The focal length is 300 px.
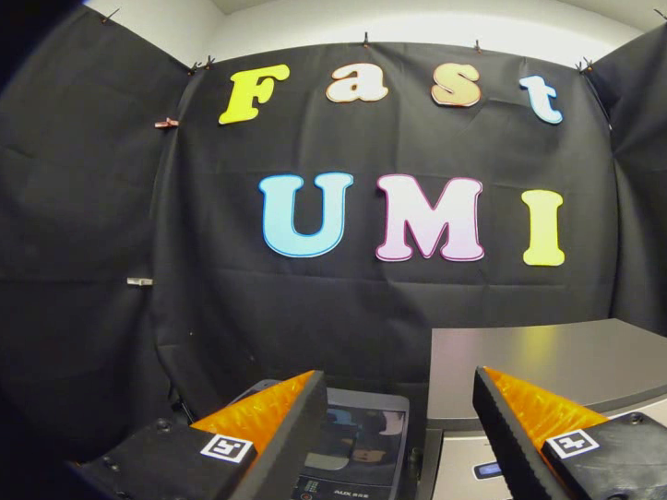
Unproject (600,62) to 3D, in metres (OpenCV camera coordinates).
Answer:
(1.020, -0.937, 0.618)

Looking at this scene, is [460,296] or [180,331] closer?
[460,296]

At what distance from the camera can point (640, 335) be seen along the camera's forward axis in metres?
0.272

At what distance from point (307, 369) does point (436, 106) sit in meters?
1.187

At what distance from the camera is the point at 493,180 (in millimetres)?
910

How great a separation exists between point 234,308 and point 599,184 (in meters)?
1.452

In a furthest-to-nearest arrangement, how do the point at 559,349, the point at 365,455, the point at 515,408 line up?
the point at 365,455 > the point at 559,349 > the point at 515,408

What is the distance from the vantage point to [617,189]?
0.727 meters

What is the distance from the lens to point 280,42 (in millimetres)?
1097

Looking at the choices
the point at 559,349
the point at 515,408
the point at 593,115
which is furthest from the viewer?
the point at 593,115

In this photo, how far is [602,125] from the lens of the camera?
74.8 cm

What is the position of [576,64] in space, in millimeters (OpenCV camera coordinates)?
(1073, -1066, 810)

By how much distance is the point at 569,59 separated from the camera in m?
0.816

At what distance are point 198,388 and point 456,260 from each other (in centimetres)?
118.1

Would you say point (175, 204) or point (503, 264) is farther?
point (175, 204)

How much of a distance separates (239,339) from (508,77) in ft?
5.231

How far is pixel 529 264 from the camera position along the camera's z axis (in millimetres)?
865

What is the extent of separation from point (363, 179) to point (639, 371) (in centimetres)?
96.1

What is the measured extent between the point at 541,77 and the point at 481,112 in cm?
41.2

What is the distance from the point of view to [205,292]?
1077 millimetres

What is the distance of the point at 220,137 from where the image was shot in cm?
109.9

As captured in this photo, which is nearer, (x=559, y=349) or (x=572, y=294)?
(x=559, y=349)

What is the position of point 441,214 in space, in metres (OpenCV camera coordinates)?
(0.351, -0.136, 0.942)
